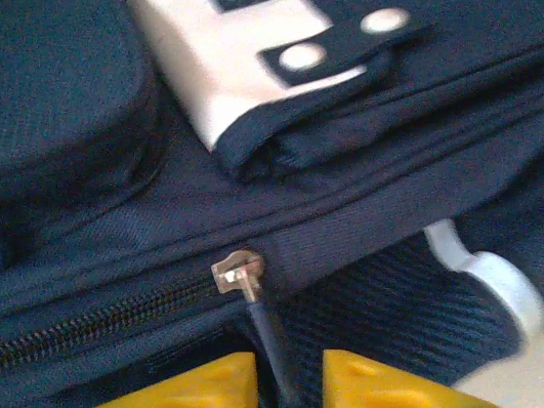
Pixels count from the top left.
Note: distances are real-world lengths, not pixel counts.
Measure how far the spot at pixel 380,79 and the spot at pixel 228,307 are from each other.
about 0.084 m

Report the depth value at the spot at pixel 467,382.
about 0.169 m

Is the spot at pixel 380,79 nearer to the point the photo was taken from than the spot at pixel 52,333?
no

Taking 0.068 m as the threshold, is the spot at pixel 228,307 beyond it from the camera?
yes

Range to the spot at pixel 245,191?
about 0.115 m

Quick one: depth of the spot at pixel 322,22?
about 0.154 m

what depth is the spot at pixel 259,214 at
about 0.111 m

